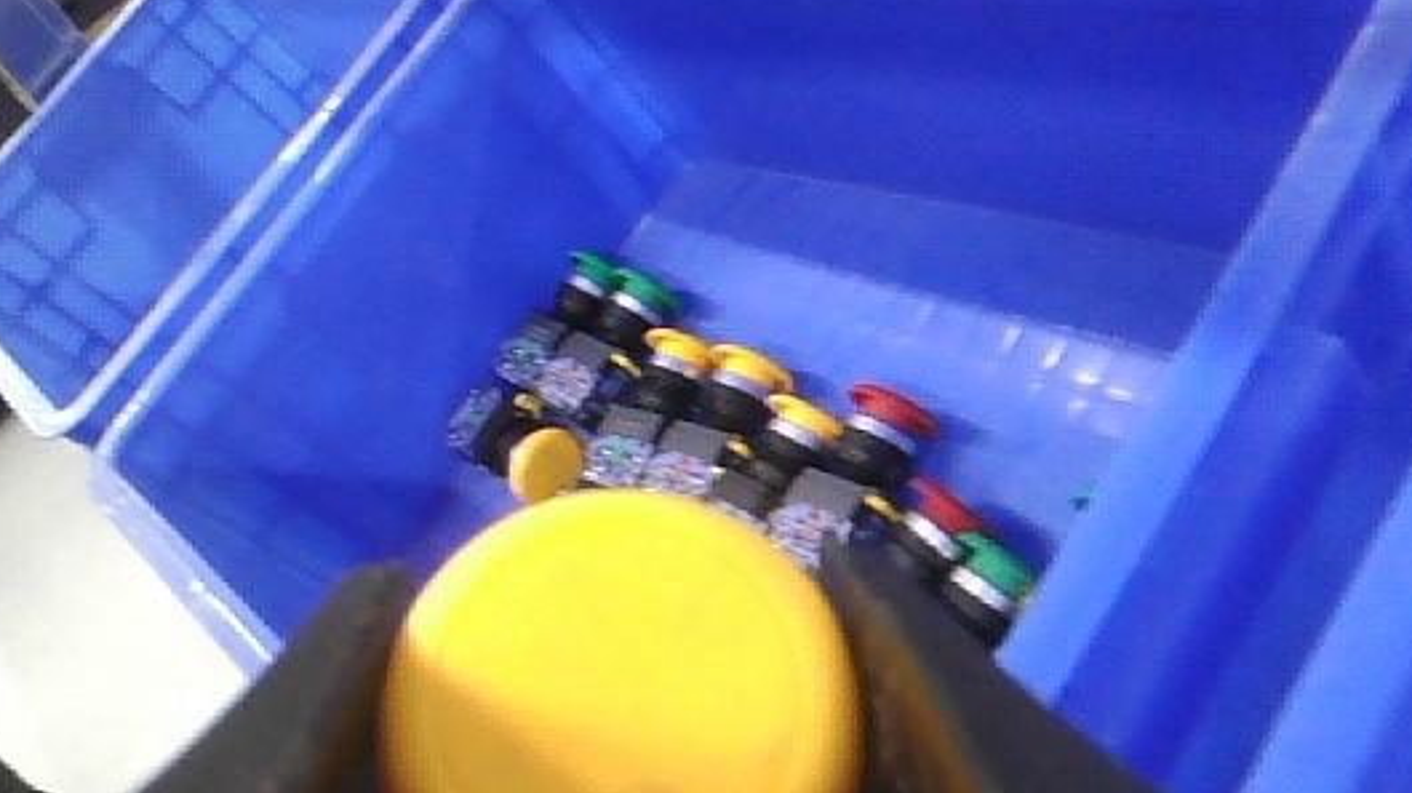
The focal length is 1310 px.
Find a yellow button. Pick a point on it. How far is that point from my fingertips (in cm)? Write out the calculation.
Where the fingertips would meet: at (623, 655), depth: about 11.7 cm
Yellow button: at (625, 698), depth: about 9.9 cm
Forward = object depth - fingertip depth = 9.9 - 11.7 = -1.8 cm
Right of the fingertips: about 0.0 cm
Down from the fingertips: about -0.2 cm
Distance = sqrt(forward^2 + right^2 + down^2) = sqrt((-1.8)^2 + 0.0^2 + (-0.2)^2) = 1.8 cm
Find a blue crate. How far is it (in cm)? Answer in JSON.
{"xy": [126, 198], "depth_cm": 97.2}
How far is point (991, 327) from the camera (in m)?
0.523
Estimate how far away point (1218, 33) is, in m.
0.382
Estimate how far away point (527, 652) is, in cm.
9.8
